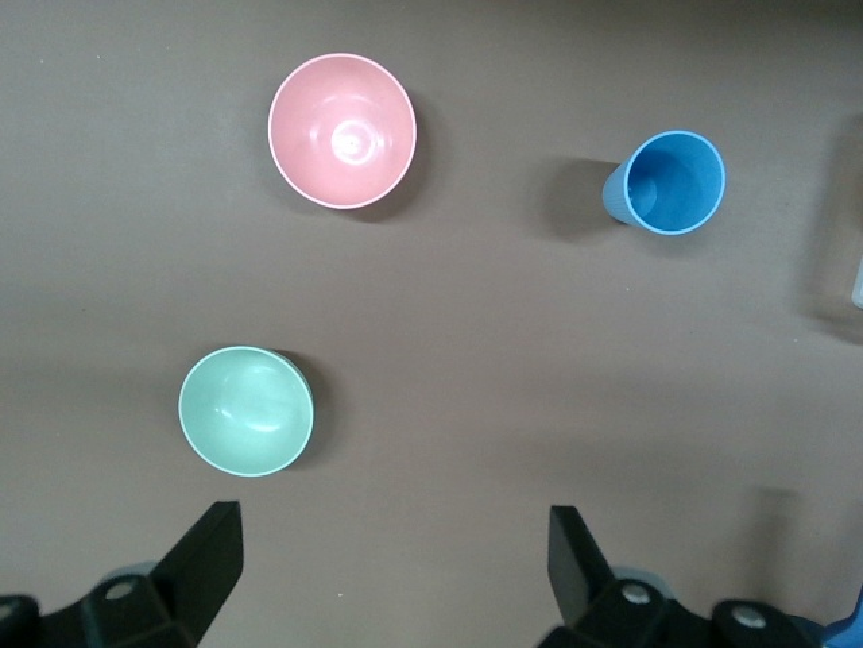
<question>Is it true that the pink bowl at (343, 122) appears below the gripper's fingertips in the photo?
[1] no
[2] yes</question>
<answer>[1] no</answer>
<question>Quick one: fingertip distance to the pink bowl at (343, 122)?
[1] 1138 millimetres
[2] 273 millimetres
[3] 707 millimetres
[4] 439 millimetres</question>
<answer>[4] 439 millimetres</answer>
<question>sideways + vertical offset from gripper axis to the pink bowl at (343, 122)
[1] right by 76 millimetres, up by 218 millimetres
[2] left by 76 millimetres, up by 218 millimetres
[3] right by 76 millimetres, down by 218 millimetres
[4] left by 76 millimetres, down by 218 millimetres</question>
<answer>[2] left by 76 millimetres, up by 218 millimetres</answer>
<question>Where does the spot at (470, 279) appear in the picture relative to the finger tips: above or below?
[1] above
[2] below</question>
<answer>[1] above</answer>
